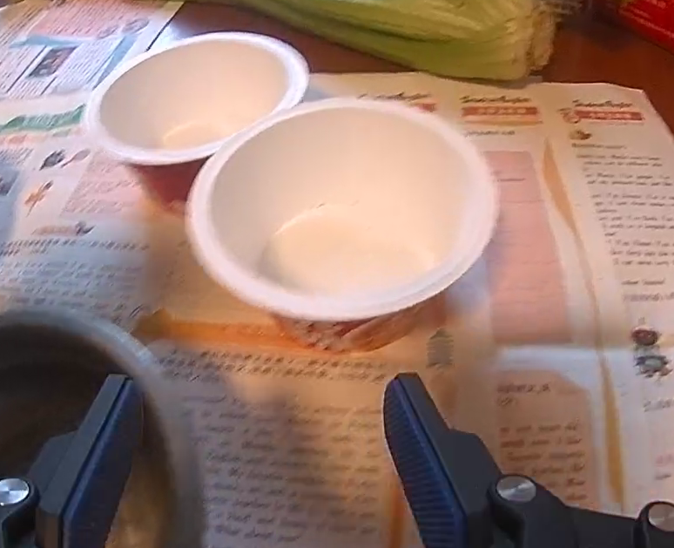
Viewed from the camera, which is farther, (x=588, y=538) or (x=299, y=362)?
(x=299, y=362)

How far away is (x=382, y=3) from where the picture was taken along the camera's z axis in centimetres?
29.7

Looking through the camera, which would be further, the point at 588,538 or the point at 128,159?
the point at 128,159

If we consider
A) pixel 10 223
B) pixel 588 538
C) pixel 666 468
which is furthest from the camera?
pixel 10 223

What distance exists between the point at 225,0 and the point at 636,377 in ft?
1.32

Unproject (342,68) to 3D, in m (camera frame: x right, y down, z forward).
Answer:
(0.006, -0.133, 0.330)

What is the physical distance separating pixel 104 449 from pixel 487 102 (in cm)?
28.3

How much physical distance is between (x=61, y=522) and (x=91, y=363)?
0.372 ft

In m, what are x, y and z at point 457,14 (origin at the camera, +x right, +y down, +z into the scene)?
(0.075, -0.150, 0.282)

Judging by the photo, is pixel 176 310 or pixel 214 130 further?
pixel 214 130

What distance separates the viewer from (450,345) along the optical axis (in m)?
0.20

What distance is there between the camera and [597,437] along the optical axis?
0.18 meters

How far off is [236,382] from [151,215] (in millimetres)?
107

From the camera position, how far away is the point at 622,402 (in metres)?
0.18

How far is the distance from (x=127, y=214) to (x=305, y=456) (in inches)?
6.15

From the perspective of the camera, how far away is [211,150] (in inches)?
8.11

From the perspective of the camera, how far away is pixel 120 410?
0.326 feet

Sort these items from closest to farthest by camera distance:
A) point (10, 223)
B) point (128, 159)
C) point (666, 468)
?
point (666, 468)
point (128, 159)
point (10, 223)

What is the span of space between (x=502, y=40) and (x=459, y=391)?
19.9 cm

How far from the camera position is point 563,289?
0.709ft

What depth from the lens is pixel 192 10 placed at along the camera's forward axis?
0.41 m

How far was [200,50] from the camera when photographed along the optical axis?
0.873 feet

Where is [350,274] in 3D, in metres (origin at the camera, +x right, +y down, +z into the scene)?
(0.006, 0.000, 0.227)
